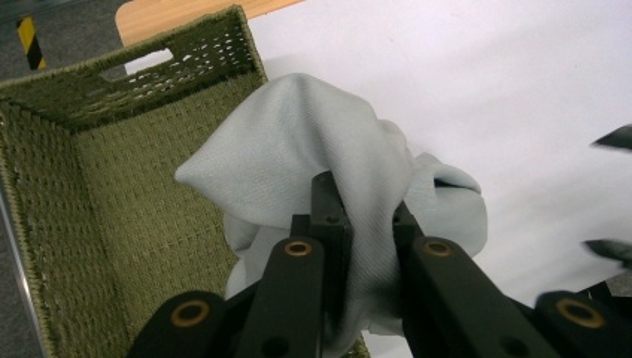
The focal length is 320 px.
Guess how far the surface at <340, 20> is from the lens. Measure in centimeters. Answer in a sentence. I'd say 44.8 cm.
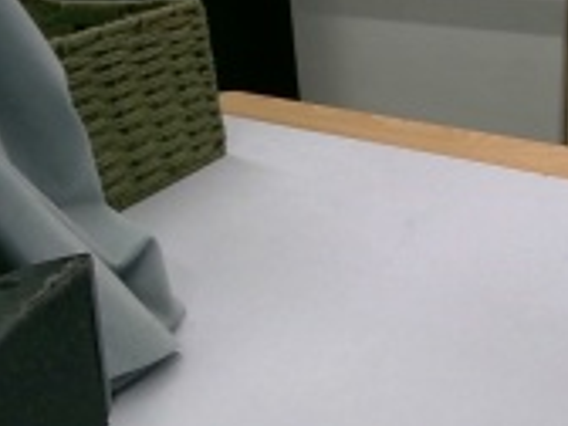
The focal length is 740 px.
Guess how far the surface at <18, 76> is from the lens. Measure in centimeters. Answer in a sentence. I'd say 35.3 cm.
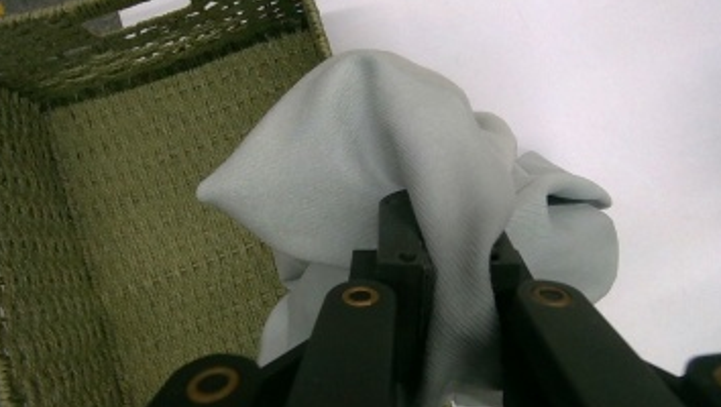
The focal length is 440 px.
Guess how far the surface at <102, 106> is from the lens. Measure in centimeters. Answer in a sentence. I'd say 40.9 cm.
